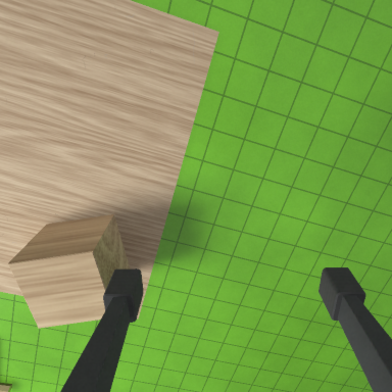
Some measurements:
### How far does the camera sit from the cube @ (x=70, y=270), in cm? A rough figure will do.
19 centimeters

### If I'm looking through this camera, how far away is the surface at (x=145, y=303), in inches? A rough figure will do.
10 inches

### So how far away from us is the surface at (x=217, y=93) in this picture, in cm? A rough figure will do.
20 centimeters

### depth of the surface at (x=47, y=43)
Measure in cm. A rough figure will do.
19 centimeters

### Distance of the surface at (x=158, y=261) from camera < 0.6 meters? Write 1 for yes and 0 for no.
1

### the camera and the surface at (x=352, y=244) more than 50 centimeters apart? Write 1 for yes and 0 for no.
0

